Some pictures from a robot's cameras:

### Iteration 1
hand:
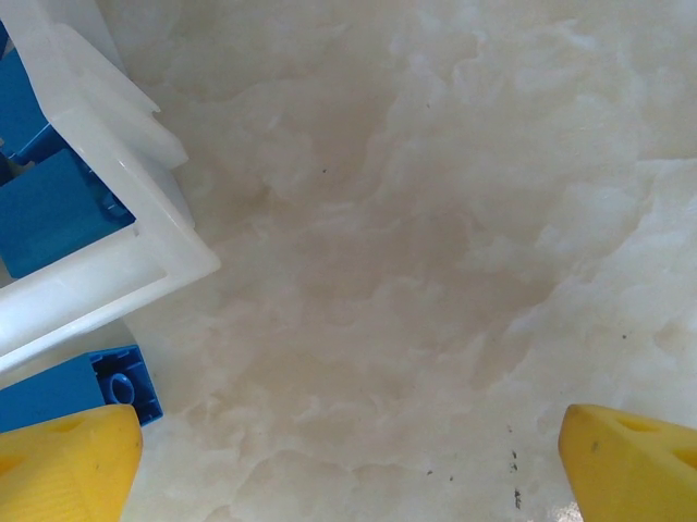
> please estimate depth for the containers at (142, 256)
0.139 metres
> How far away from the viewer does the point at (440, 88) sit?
0.177 metres
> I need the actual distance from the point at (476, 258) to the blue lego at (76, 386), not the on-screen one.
0.152 metres

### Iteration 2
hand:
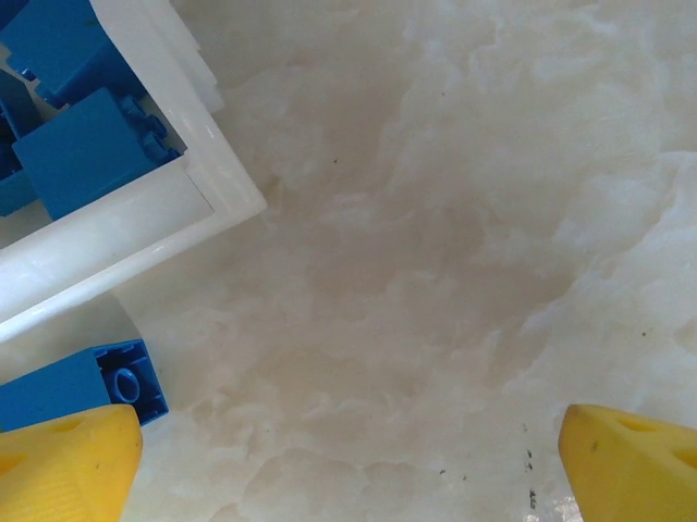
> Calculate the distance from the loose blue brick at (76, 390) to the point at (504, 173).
0.171 metres
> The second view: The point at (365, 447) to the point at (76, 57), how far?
0.173 metres
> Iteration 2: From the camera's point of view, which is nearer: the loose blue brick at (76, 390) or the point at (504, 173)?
the loose blue brick at (76, 390)
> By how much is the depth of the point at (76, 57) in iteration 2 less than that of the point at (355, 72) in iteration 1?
0.034 metres
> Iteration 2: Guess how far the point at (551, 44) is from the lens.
0.168 metres
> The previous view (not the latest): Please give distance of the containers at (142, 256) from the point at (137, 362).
0.058 metres
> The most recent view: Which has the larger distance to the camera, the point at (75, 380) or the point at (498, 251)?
the point at (498, 251)
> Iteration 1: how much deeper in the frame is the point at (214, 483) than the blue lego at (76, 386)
0.024 metres
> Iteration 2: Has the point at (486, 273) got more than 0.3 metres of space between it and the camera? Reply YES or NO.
NO
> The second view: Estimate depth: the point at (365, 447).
0.162 metres
